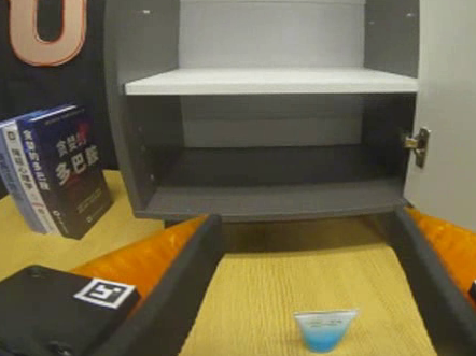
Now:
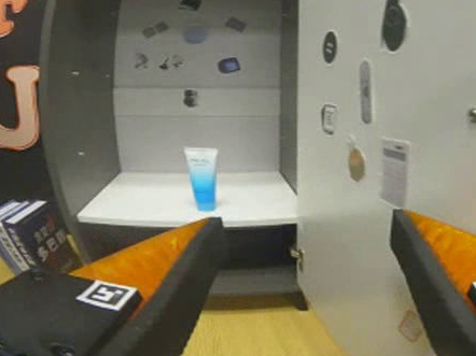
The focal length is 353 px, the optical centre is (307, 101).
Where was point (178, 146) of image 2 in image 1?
[251, 32]
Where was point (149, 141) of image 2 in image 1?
[218, 27]
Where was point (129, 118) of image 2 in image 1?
out of view
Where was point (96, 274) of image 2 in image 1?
on the gripper
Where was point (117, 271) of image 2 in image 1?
on the gripper
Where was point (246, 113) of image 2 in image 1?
out of view
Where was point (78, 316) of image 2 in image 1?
on the gripper
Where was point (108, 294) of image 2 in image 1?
on the gripper
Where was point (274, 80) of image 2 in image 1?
out of view
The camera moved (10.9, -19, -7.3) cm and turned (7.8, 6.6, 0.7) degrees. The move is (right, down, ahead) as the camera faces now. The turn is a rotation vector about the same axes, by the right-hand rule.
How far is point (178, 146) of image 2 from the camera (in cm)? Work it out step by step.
Match in image 1: (251, 32)
Lens distortion: too large to triangulate
Depth ≈ 74.1 cm
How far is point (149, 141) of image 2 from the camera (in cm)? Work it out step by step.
Match in image 1: (218, 27)
Lens distortion: too large to triangulate
Depth ≈ 72.1 cm
